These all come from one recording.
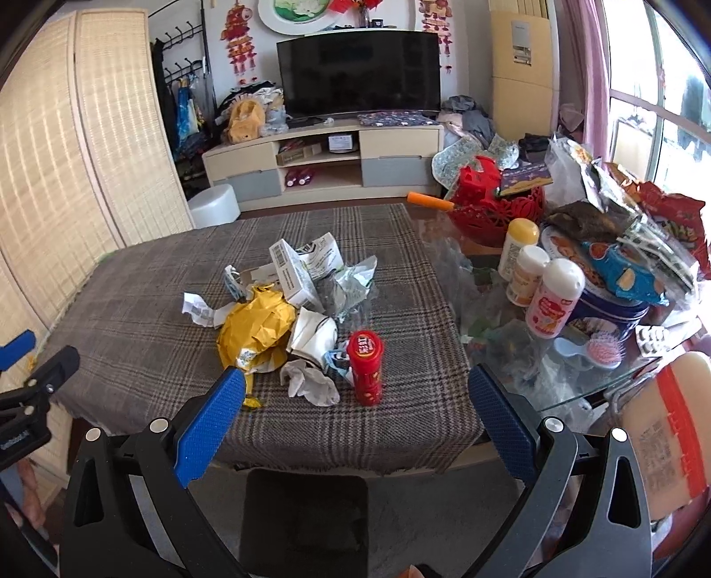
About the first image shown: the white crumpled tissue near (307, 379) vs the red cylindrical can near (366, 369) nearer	red cylindrical can
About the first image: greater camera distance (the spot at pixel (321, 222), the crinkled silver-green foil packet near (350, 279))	spot at pixel (321, 222)
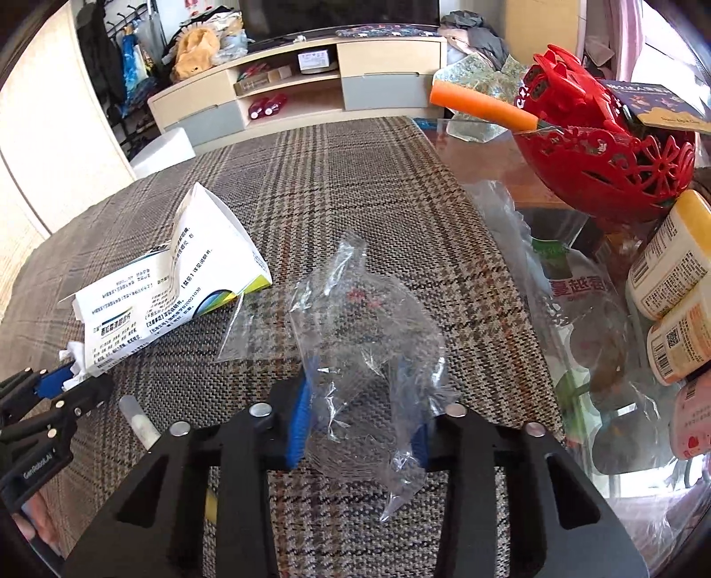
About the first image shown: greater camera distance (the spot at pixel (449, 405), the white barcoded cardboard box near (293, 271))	white barcoded cardboard box near (293, 271)
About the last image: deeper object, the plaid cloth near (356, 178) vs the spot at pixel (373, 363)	plaid cloth near (356, 178)
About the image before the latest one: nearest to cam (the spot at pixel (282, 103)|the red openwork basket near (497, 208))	red openwork basket near (497, 208)
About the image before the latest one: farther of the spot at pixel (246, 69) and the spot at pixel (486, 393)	spot at pixel (246, 69)
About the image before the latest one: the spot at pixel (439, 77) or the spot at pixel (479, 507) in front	spot at pixel (479, 507)
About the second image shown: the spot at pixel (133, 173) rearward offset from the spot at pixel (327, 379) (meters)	0.681
